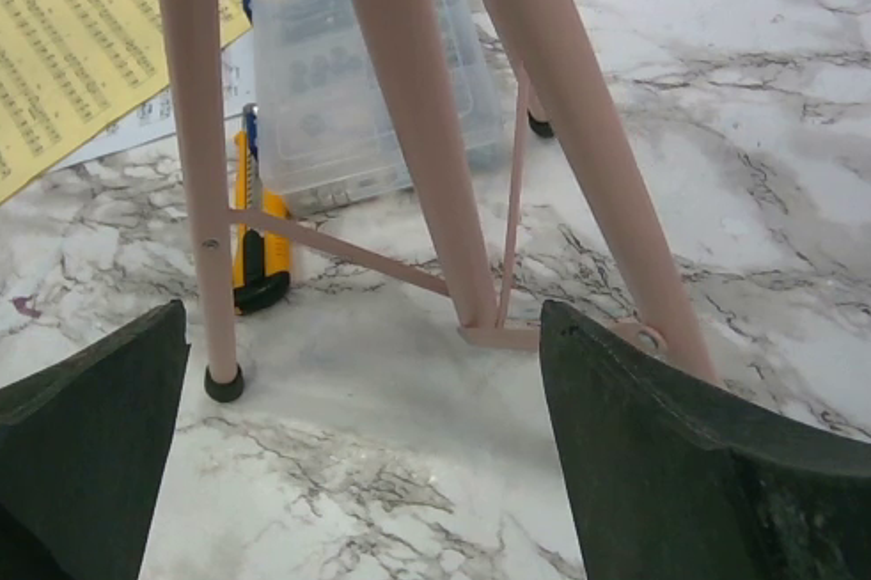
Q1. Are my finger tips less than 0.1 metres off from the pink pole at <403, 11>? (Y/N)
A1. Y

